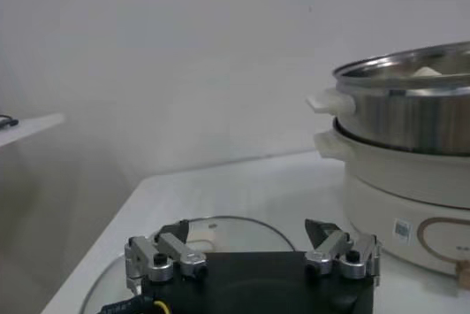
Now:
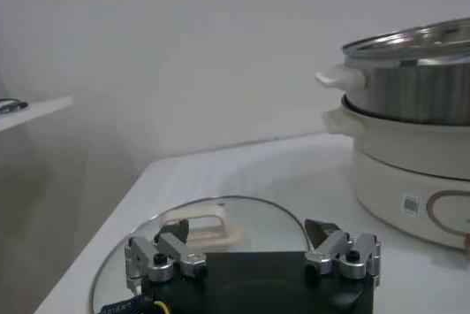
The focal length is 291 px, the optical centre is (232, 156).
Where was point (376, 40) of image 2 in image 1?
[367, 63]
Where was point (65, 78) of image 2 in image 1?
[58, 94]
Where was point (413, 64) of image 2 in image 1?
[401, 94]
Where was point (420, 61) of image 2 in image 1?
[408, 91]
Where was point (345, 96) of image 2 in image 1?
[336, 120]
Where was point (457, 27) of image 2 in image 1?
[442, 53]
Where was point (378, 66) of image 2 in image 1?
[368, 94]
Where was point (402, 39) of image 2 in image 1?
[392, 62]
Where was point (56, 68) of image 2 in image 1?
[48, 84]
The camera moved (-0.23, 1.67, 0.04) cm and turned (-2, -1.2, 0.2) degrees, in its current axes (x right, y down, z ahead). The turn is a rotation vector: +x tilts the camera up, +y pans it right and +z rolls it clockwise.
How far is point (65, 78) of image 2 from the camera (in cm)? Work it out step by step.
Match in image 1: (58, 94)
Lens distortion: small
With the camera's turn undone = (58, 94) rotated by (2, 1.2, -0.2) degrees = (65, 85)
Shift in y = 85 - 78 = 7 px, too small to triangulate
Depth ≈ 70.6 cm
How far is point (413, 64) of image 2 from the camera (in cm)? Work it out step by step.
Match in image 1: (401, 94)
Lens distortion: small
With the camera's turn undone = (401, 94) rotated by (2, 1.2, -0.2) degrees = (410, 82)
Shift in y = 82 - 64 = 18 px
Pixels from centre = 82 - 156 = -74 px
Depth = (focal length · move down - pixels from centre · move ahead) / shift = (291 · 1.67 - (-74) · 0.04) / 18 = (485.97 - (-2.96)) / 18 = 488.93 / 18 = 27.2 cm
